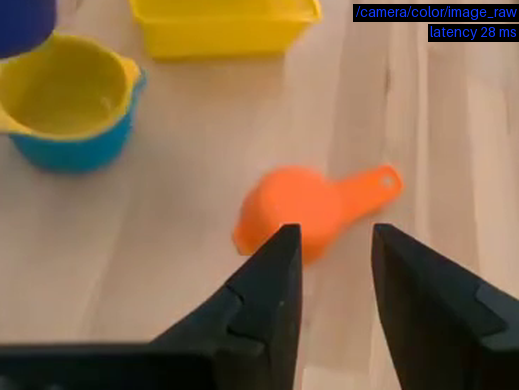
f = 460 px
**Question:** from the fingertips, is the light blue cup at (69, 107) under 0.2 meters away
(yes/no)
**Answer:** No

